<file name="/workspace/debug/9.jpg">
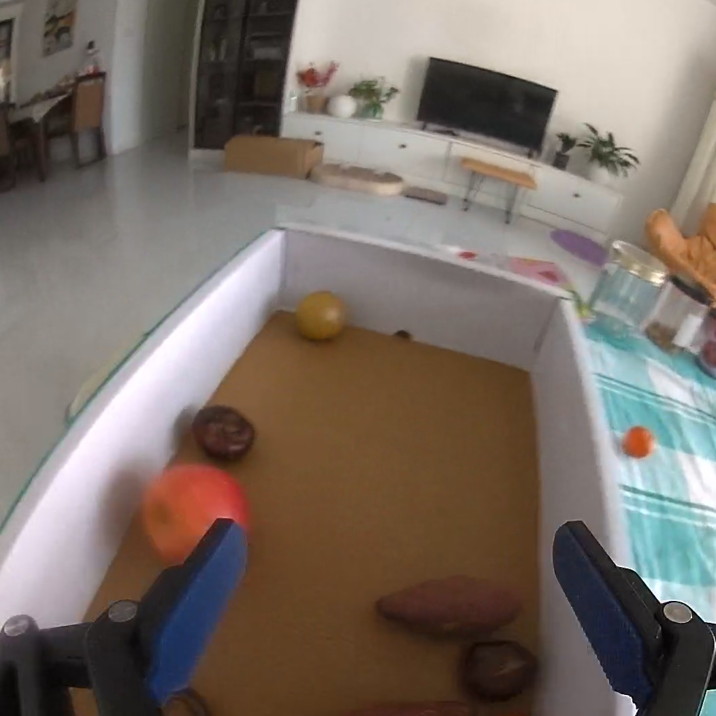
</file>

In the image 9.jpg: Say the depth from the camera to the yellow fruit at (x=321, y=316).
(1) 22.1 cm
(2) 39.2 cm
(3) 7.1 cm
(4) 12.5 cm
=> (2) 39.2 cm
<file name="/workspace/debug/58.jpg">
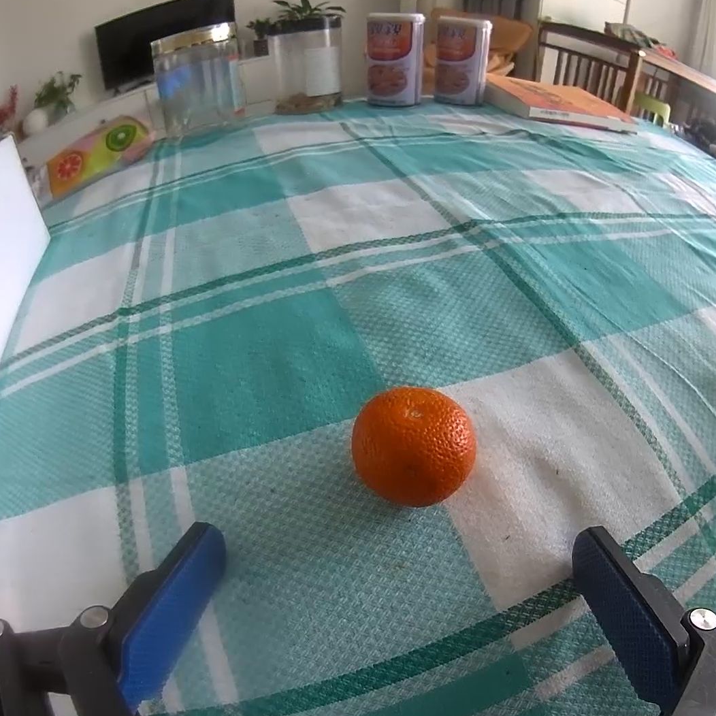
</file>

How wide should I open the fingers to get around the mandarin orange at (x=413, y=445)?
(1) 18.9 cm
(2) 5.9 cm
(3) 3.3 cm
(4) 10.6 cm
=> (3) 3.3 cm
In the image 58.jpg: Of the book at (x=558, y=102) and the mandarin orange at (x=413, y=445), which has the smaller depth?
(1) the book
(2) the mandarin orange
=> (2) the mandarin orange
